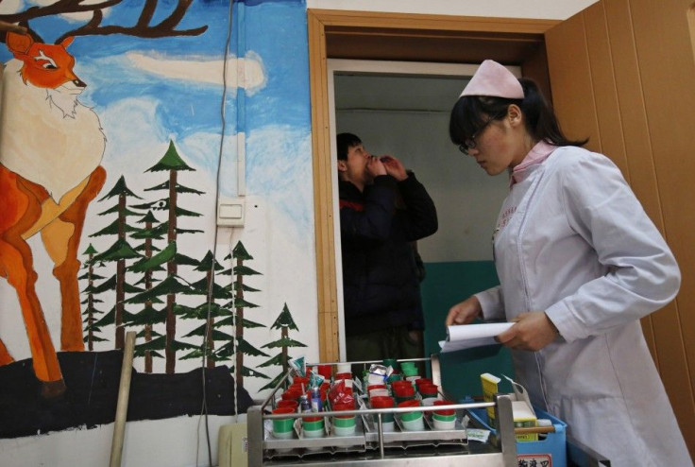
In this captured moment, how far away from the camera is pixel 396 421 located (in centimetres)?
69

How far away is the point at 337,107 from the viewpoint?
112 inches

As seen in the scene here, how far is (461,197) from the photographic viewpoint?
9.57 ft

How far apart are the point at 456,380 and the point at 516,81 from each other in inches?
77.5

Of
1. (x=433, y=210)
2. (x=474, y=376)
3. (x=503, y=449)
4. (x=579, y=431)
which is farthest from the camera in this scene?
(x=474, y=376)

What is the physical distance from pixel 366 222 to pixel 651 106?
2.71ft

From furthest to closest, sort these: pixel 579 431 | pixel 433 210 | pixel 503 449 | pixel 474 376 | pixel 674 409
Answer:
pixel 474 376, pixel 433 210, pixel 674 409, pixel 579 431, pixel 503 449

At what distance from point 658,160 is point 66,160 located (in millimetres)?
1577

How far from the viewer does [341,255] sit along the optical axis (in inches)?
55.7

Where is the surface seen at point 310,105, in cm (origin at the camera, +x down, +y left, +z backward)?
(-38, 11, -136)

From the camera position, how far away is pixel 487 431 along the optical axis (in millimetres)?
685

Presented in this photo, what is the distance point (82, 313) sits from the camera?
1.21 metres

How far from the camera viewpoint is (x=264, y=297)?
1.26m

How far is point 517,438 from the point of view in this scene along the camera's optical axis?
714 millimetres

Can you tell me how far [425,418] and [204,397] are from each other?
73 centimetres

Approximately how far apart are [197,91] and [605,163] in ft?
3.52

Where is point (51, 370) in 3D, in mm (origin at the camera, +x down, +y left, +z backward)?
(355, 769, -1180)

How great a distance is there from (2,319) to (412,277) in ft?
4.04

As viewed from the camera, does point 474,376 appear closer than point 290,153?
No

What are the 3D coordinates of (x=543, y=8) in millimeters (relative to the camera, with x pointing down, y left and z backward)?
(-759, -661, -1530)

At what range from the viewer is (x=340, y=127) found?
114 inches

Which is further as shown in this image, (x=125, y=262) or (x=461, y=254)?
(x=461, y=254)
